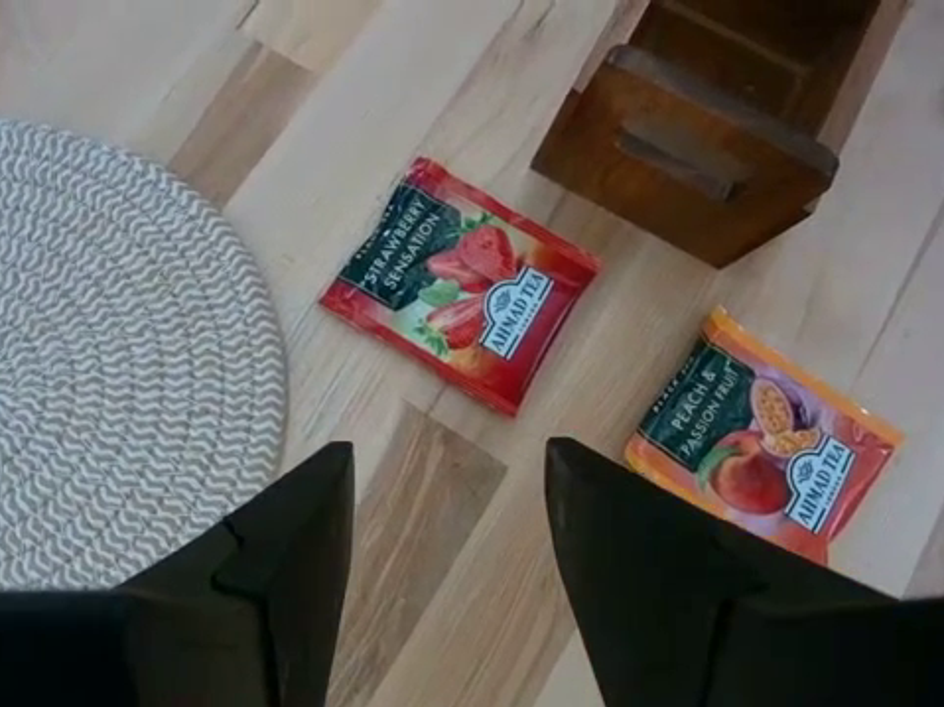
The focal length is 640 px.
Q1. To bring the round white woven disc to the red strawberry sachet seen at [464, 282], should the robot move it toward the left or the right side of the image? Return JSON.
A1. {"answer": "right"}

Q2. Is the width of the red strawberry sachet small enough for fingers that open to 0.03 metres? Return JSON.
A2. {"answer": false}

